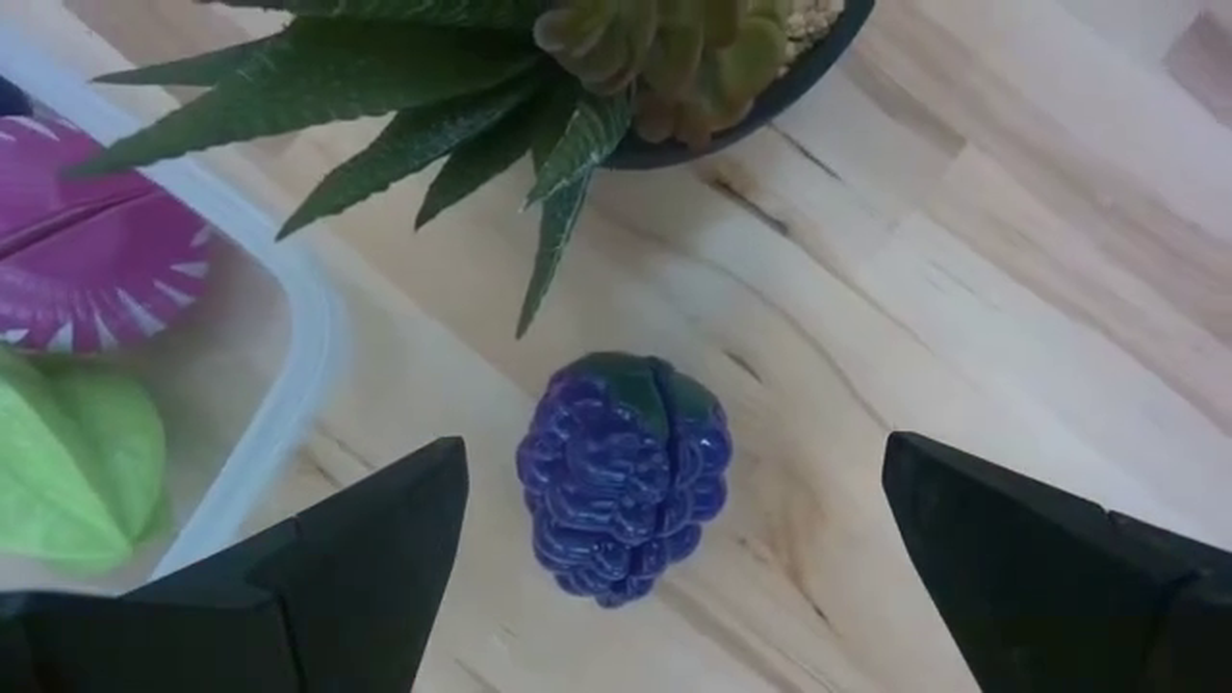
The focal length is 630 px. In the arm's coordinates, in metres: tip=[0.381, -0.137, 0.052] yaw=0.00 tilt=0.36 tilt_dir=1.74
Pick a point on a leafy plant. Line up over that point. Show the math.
Leafy plant: at (443, 64)
Going straight down, the gripper lands at: (676, 439)
Gap right in the image ≈ -0.037 m
Gap up in the image ≈ 0.063 m
Image right, in the arm's axes = (cos(yaw), sin(yaw)) = (cos(0.00), sin(0.00)) = (1.000, 0.000)
Image up, in the arm's axes = (-sin(yaw), cos(yaw)) = (0.000, 1.000)
Move = gap right × image right + gap up × image up = -0.037 × (1.000, 0.000) + 0.063 × (0.000, 1.000) = (-0.037, 0.063) m
New position = tip + move = (0.381, -0.137) + (-0.037, 0.063) = (0.344, -0.074) m
Distance to move = √((-0.037)² + 0.063²) = 0.073 m
Lined up already (within 0.02 m)? 0.073 ≥ 0.02, so no
